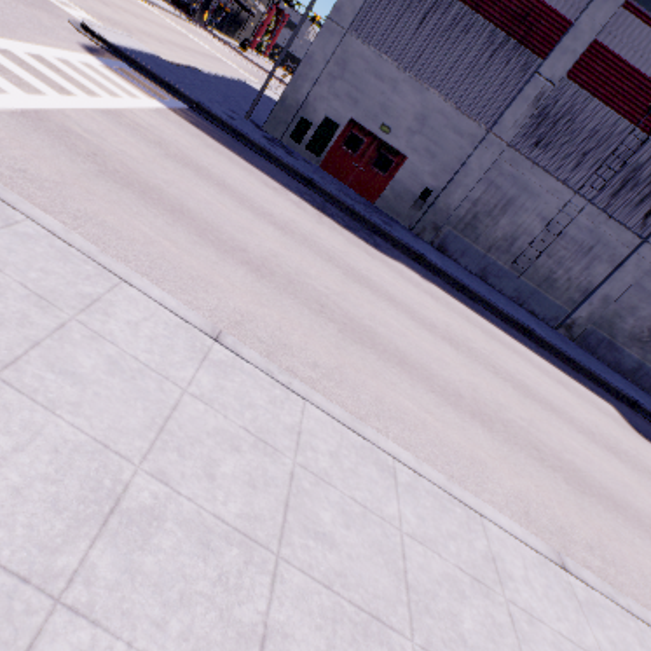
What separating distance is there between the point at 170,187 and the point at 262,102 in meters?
27.5

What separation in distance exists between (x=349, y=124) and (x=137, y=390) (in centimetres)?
2223

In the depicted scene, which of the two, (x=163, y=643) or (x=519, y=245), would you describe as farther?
(x=519, y=245)

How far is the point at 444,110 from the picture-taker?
24420 mm

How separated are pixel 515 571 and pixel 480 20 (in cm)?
2252

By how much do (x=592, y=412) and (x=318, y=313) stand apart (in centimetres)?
1140

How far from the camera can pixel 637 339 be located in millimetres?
27595

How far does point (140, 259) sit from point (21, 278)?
2.60m

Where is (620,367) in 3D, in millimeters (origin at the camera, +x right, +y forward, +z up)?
(13132, 28105, -1994)

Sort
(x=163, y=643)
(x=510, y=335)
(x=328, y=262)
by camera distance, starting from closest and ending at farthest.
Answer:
1. (x=163, y=643)
2. (x=328, y=262)
3. (x=510, y=335)

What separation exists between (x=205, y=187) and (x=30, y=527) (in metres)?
10.4

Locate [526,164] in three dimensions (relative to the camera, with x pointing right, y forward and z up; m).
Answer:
(8.01, 25.09, 6.58)

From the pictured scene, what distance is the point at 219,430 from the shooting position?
16.3ft

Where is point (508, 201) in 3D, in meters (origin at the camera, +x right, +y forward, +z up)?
(7.52, 25.64, 5.22)

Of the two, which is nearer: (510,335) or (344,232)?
(344,232)

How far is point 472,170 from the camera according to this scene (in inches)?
985

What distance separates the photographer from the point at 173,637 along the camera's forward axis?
3.07m

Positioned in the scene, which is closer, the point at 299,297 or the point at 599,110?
the point at 299,297

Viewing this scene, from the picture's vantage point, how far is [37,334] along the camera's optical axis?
4405 millimetres

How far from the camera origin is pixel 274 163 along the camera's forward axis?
20.4 meters

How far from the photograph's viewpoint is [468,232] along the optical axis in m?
26.1

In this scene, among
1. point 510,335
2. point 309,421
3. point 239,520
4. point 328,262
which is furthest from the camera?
point 510,335

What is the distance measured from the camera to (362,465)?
6119 millimetres
